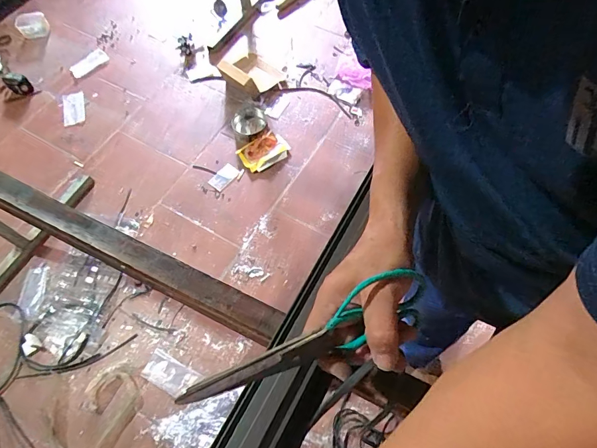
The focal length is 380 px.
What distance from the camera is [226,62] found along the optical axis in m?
1.688

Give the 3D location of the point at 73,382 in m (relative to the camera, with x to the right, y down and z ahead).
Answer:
(-0.692, 0.490, 1.175)

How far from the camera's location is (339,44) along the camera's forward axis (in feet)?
6.070

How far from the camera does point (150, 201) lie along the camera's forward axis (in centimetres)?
149.4

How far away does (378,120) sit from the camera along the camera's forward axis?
43.3 centimetres

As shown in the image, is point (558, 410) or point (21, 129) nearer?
point (558, 410)

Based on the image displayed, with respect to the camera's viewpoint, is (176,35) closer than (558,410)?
No

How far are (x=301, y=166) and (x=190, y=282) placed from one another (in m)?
1.158

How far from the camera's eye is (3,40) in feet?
6.679

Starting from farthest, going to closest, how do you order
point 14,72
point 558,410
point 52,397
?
1. point 14,72
2. point 52,397
3. point 558,410

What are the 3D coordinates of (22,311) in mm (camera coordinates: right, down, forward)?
(-915, 292, 1266)

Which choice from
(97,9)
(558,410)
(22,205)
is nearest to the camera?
(558,410)

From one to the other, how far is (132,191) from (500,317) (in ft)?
4.645

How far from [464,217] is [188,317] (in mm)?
1098

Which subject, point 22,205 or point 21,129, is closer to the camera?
point 22,205

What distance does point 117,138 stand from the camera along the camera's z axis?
165.4 cm

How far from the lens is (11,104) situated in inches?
69.49

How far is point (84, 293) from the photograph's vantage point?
128.7 centimetres

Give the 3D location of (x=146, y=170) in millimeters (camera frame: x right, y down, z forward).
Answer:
(-631, -221, 1580)

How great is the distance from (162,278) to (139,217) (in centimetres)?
109.1

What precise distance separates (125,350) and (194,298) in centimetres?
94.3

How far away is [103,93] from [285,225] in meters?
1.106

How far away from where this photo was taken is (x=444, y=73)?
0.262m
